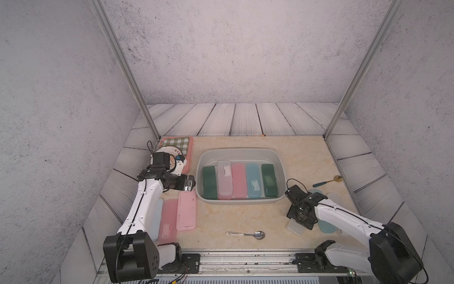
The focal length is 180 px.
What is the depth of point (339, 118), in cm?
111.9
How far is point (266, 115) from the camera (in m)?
1.149
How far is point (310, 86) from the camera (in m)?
0.997
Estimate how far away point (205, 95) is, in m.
1.040
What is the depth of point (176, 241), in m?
0.814
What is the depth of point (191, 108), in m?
1.108
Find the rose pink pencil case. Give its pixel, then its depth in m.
(168, 230), 0.824 m
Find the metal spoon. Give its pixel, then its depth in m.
(260, 235), 0.796 m
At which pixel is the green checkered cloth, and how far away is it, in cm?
(181, 142), 118.5 cm
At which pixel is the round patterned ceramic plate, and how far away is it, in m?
(172, 151), 1.121 m
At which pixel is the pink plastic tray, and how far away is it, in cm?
(188, 158), 111.0 cm
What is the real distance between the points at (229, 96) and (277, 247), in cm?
81.4
